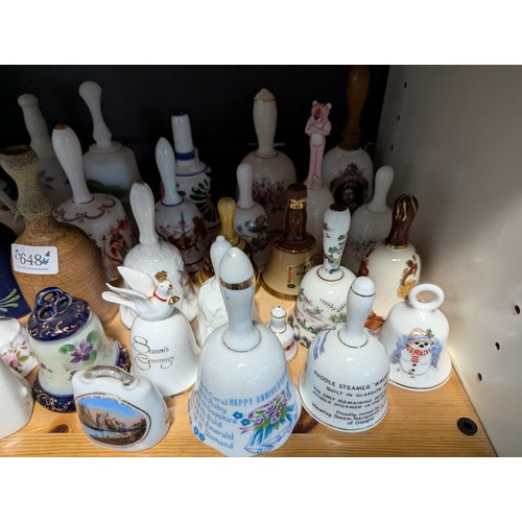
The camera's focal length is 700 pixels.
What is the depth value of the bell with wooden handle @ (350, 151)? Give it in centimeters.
65.9 cm

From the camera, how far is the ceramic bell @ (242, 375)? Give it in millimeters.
476 mm

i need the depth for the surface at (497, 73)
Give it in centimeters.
49.9 cm

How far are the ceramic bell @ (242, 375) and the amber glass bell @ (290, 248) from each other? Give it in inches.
6.1 in

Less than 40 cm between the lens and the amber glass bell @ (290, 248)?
No

